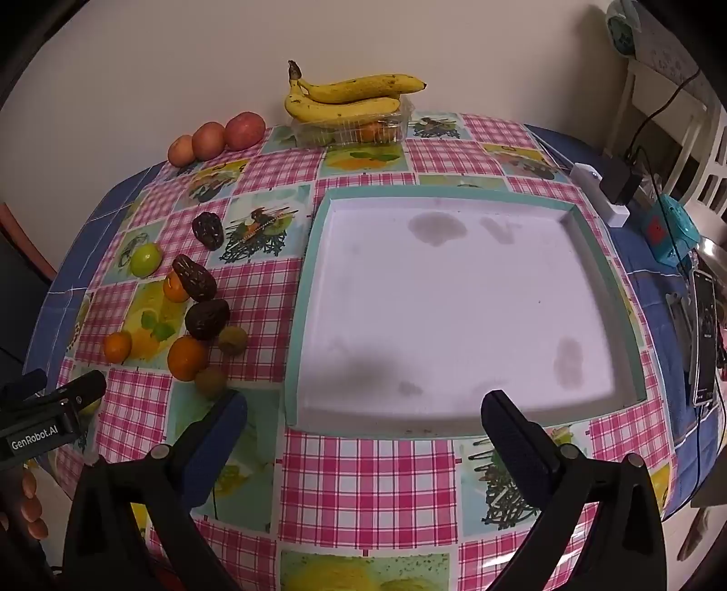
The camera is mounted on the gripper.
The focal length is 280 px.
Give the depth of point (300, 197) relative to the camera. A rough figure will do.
31 cm
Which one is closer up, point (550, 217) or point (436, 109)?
point (550, 217)
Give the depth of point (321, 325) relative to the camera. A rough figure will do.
22 cm
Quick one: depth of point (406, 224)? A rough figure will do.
27 cm
